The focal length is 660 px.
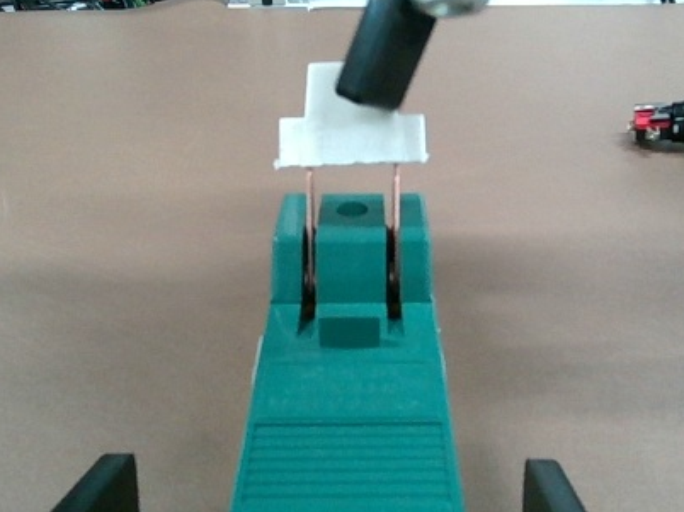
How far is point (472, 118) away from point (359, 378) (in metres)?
0.273

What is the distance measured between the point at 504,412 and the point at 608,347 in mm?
47

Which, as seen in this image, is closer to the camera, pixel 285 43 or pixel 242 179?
pixel 242 179

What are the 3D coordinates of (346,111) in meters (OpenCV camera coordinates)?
(0.001, -0.040, 0.181)

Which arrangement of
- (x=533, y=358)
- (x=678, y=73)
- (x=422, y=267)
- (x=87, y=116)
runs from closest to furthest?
(x=422, y=267) → (x=533, y=358) → (x=87, y=116) → (x=678, y=73)

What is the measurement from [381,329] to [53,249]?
162mm

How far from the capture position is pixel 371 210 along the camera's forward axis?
7.12 inches

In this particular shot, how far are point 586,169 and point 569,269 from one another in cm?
9.9

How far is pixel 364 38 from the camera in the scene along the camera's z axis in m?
0.173

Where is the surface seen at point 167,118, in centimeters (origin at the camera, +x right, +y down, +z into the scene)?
(-10.3, -8.2, 39.3)

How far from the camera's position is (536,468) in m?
0.139

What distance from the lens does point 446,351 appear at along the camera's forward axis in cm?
20.4

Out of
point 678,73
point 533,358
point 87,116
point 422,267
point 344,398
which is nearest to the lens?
point 344,398

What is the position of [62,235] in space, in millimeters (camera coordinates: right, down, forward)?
(-113, -8, 272)

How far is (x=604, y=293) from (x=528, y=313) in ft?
0.105

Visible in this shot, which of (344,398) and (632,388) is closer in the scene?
(344,398)

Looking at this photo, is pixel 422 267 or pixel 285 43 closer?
pixel 422 267

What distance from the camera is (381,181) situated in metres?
0.314

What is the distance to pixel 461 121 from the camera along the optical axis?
38.1 cm

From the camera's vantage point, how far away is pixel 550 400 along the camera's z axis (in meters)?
0.185

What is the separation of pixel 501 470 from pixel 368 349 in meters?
0.047

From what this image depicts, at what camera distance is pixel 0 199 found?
0.303m

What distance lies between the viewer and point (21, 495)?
16.2 centimetres
